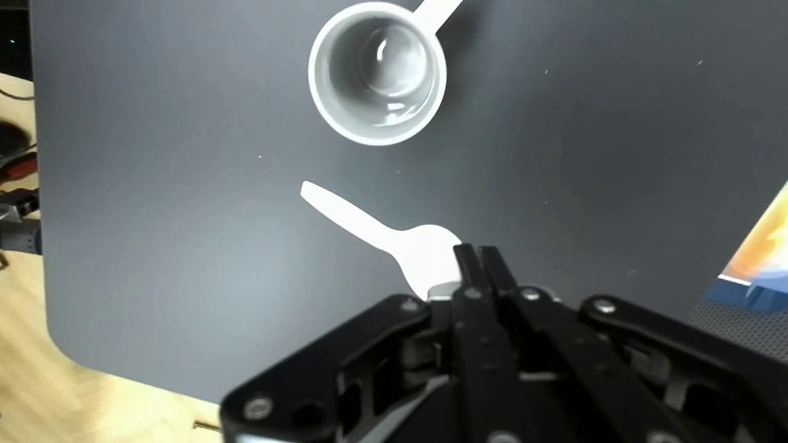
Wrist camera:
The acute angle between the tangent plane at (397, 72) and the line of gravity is 88 degrees.
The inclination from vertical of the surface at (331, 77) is 4 degrees.
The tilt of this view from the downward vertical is 25 degrees.
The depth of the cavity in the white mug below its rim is 12.5 centimeters.
